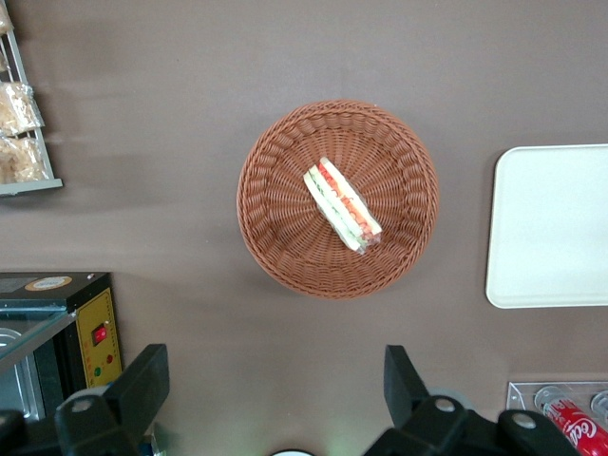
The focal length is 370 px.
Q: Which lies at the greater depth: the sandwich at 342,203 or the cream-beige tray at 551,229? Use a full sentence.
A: Comparing the cream-beige tray at 551,229 and the sandwich at 342,203, the more distant object is the cream-beige tray.
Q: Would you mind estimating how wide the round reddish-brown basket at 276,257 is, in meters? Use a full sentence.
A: The estimated width of the round reddish-brown basket at 276,257 is 0.290 meters.
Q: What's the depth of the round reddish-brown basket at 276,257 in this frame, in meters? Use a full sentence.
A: In camera coordinates, the round reddish-brown basket at 276,257 has a depth of 0.579 meters.
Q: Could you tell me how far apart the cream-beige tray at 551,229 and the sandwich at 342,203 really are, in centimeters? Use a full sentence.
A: Between the cream-beige tray at 551,229 and the sandwich at 342,203, the distance is 36.0 centimeters.
